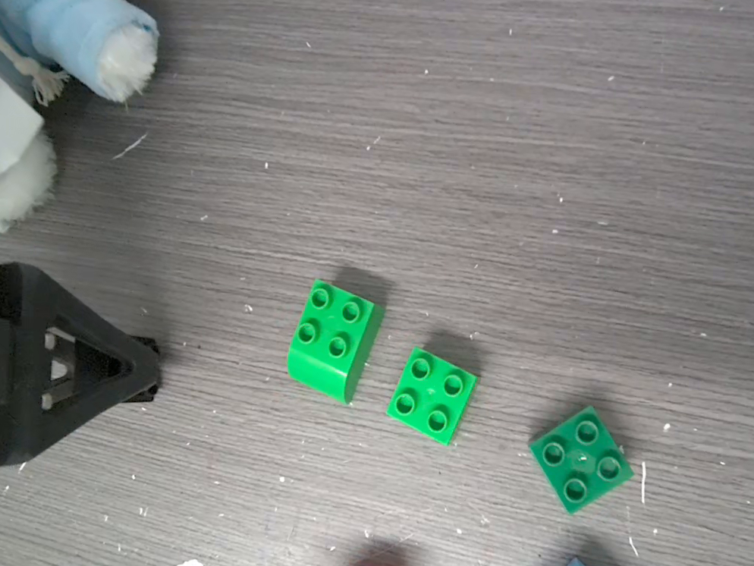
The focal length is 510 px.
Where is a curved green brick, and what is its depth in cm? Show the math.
Position in the image: (336, 330)
Endpoints: (314, 388), (351, 294)
Apparent span = √((351 - 314)² + (388 - 294)²) = 101 px
True span ≈ 4.6 cm
Distance = focal length · true span / apparent span = 510 · 4.6 / 101 = 23.2 cm
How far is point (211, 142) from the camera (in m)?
0.277
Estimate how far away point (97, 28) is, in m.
0.235
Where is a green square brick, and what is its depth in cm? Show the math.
Position in the image: (579, 456)
Endpoints: (548, 481), (613, 439)
Apparent span = √((613 - 548)² + (481 - 439)²) = 77 px
True span ≈ 3.1 cm
Distance = focal length · true span / apparent span = 510 · 3.1 / 77 = 20.5 cm
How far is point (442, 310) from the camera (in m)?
0.247
